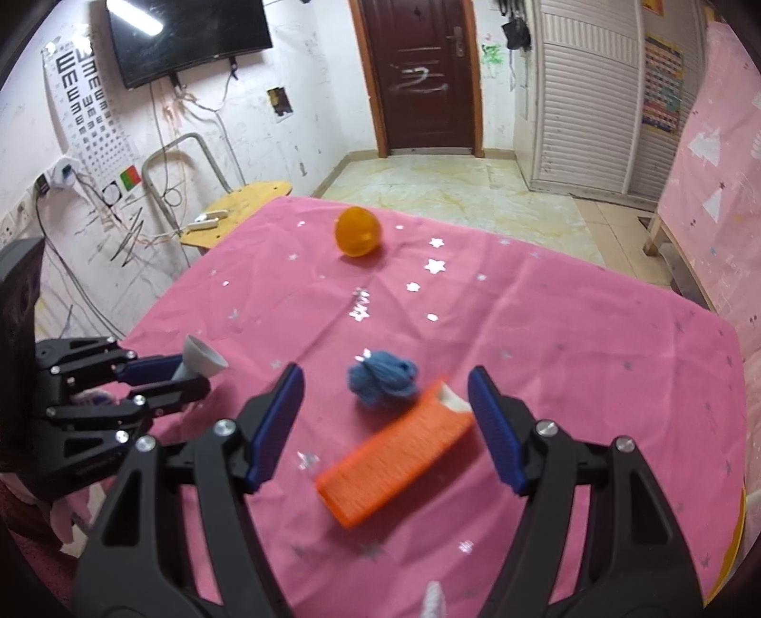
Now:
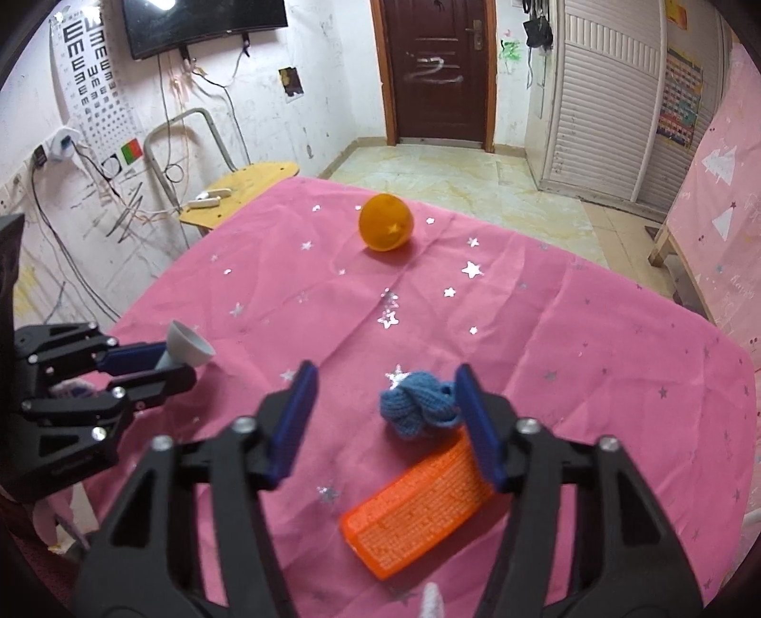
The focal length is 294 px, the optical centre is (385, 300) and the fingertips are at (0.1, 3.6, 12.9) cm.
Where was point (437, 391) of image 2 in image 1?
[391, 365]
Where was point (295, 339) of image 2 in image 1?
[282, 335]
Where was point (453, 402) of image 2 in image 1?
[407, 376]
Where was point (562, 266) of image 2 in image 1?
[520, 257]
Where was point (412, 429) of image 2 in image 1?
[372, 398]
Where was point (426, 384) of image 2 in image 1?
[382, 360]
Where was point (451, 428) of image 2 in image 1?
[404, 396]
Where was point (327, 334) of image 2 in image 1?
[308, 328]
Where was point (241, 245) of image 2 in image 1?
[236, 260]
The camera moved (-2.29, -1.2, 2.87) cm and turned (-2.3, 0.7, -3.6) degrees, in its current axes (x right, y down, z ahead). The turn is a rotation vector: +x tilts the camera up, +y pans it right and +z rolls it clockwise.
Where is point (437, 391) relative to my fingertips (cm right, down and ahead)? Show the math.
Match in image 1: (391, 365)
Lens distortion: small
With the camera's turn undone = (391, 365) rotated by (2.3, -0.7, 3.6) degrees = (384, 353)
Parallax in x = 384 - 437 = -53 px
Pixels from centre = 384 - 385 = -1 px
Depth = (focal length * move right - pixels from centre * move ahead) / parallax = (294 * (-2.29) - (-1) * 2.87) / (-53) = (-673.26 - (-2.87)) / (-53) = -670.39 / (-53) = 12.6 cm
Right of the camera ≈ 2.3 cm
Down from the camera ≈ 4.1 cm
Offset = (right, down, depth) - fingertips = (2.3, 4.1, 12.6) - (0.1, 3.6, 12.9) = (2.2, 0.5, -0.3) cm
Between the fingers? maybe
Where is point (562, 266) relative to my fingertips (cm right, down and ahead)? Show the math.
Match in image 1: (520, 257)
Lens distortion: too large to triangulate
Depth by eye ≈ 19.2 cm
Right of the camera ≈ 13.4 cm
Down from the camera ≈ -2.6 cm
Offset = (right, down, depth) - fingertips = (13.4, -2.6, 19.2) - (0.1, 3.6, 12.9) = (13.3, -6.2, 6.3) cm
Between the fingers? no
